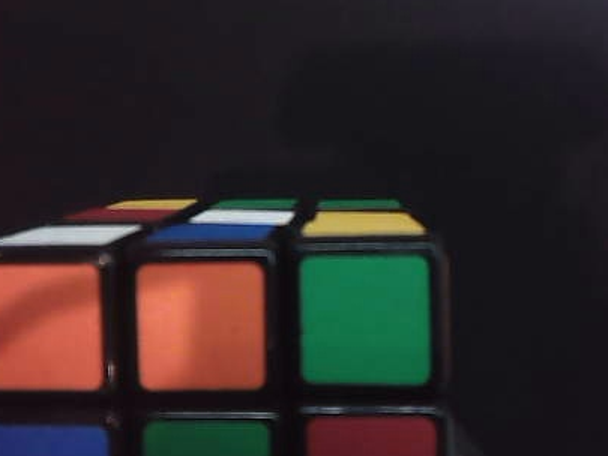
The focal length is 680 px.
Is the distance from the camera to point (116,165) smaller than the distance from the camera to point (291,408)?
no
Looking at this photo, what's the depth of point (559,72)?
about 175 mm
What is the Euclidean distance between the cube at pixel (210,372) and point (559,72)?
about 132 mm
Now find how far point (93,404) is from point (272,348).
about 23 mm
